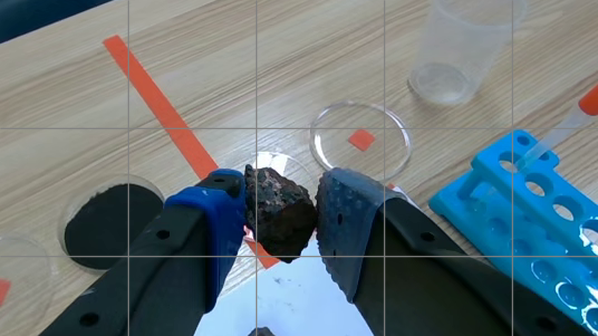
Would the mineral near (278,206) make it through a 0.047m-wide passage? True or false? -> True
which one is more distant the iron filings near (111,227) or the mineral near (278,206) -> iron filings
